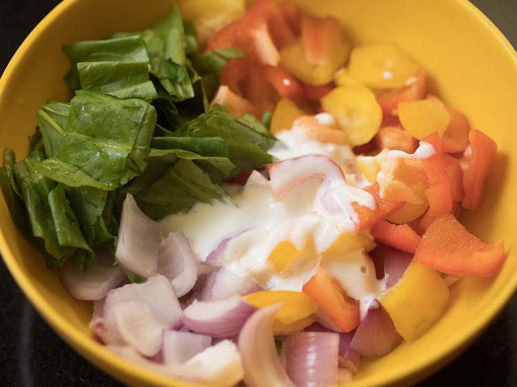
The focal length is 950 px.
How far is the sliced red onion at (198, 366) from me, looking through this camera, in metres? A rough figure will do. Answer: Looks like 0.33 m.
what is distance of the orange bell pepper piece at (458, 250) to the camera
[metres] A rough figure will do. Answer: 0.37 m, roughly.
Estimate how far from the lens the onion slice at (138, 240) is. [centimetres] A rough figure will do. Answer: 38 cm or so.
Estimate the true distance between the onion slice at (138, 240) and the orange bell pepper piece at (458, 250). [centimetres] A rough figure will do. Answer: Close to 12 cm.
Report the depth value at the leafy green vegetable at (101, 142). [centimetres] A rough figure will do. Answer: Looks like 38 cm.
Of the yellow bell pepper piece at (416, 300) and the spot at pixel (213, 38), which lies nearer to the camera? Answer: The closer one is the yellow bell pepper piece at (416, 300).
